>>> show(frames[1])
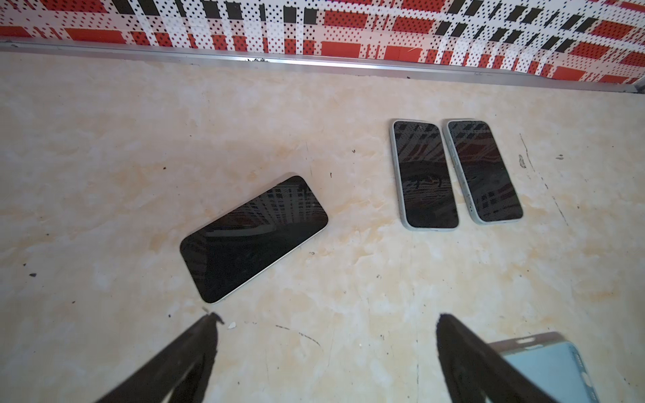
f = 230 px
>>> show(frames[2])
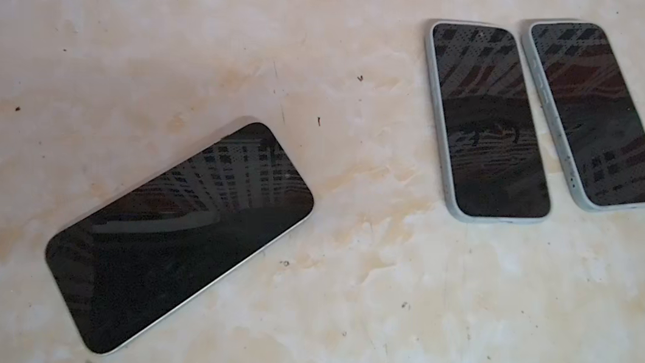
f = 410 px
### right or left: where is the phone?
Right.

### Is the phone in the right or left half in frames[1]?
Right.

